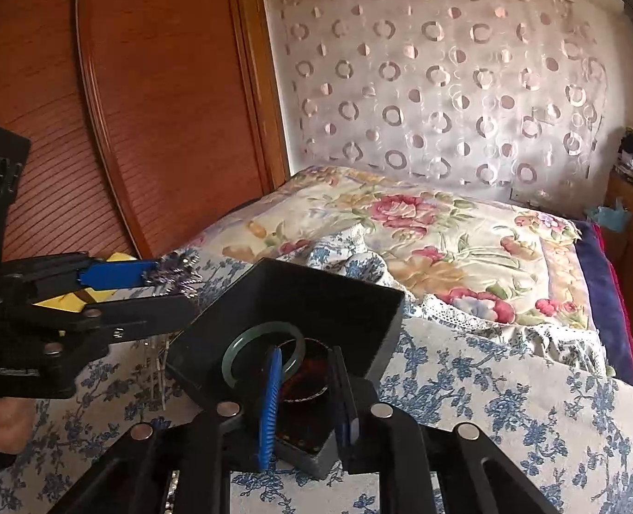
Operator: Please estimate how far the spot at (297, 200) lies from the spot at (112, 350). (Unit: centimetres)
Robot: roughly 96 centimetres
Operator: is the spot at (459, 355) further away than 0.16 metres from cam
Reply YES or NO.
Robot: YES
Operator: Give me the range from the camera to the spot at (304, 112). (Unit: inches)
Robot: roughly 81 inches
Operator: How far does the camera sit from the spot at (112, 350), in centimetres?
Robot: roughly 24 centimetres
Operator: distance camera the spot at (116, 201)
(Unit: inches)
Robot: roughly 29 inches
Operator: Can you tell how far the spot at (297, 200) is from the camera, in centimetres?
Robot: roughly 113 centimetres
